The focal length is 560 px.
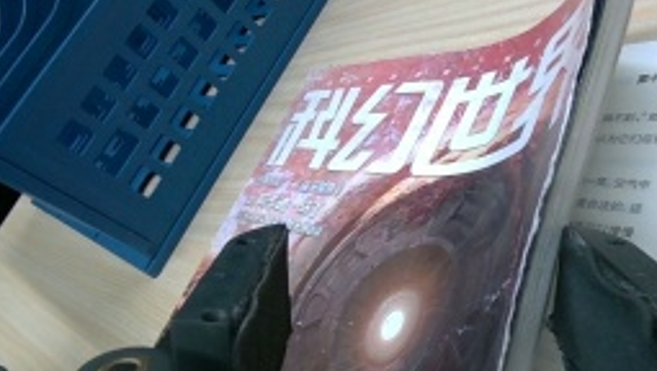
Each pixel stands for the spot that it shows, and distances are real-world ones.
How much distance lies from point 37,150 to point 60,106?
0.81 inches

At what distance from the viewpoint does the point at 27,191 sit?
241 mm

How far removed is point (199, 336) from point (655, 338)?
5.7 centimetres

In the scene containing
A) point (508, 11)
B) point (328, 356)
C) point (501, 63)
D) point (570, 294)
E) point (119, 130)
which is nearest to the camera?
point (570, 294)

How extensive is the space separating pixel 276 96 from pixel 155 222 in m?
0.088

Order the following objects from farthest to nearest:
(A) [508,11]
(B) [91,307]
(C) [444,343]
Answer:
(B) [91,307]
(A) [508,11]
(C) [444,343]

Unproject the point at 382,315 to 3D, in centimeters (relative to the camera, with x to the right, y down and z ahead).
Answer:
(1.6, 3.9, 16.2)

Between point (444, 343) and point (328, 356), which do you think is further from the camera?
point (328, 356)

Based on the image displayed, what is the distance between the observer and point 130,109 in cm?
26.5

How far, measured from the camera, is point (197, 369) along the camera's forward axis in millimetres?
71

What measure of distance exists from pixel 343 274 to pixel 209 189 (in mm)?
126

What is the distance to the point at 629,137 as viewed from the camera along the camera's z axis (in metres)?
0.148

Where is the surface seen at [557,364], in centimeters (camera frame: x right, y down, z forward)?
(5.5, 4.3, 12.7)

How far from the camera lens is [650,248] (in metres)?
0.128

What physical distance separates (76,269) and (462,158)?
265 mm

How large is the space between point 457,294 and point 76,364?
220mm

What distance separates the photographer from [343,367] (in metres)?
0.161

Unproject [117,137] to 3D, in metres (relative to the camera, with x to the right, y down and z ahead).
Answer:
(-0.096, -0.021, 0.267)

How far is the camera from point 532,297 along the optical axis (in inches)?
3.67

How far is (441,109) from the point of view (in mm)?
198

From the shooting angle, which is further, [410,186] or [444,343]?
[410,186]

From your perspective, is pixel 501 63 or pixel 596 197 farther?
pixel 501 63

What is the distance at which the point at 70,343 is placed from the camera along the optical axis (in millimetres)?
298
